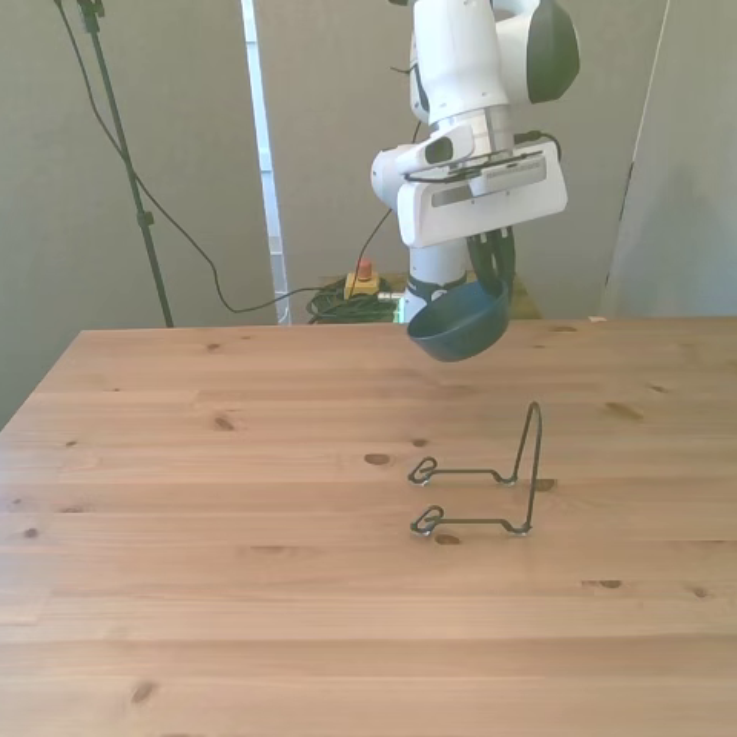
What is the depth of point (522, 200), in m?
0.673
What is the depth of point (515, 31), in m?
0.663
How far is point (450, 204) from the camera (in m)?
0.650
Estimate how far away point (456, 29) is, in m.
0.597
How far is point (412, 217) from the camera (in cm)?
63.7
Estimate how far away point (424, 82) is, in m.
0.635
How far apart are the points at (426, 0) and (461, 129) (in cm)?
13.1
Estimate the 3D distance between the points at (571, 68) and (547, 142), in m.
0.081
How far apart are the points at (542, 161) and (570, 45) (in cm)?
12.5
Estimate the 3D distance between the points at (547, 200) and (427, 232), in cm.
15.0
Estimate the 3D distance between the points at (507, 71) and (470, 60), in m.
0.090
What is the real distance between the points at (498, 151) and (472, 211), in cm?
6.6
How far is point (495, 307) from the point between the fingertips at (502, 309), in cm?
1.0
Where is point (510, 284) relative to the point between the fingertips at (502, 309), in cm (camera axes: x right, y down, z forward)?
0.5, -2.7, -1.5
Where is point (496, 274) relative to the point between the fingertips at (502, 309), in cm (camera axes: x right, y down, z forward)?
-1.3, -3.8, -2.2
